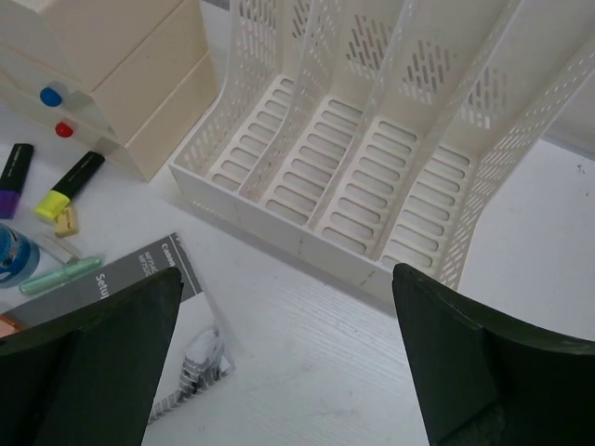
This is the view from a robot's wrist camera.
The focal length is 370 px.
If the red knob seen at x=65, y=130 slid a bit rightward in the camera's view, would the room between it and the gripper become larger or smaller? Smaller.
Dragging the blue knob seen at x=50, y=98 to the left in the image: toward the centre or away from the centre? Away from the centre.
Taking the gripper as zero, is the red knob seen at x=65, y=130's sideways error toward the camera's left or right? Left.
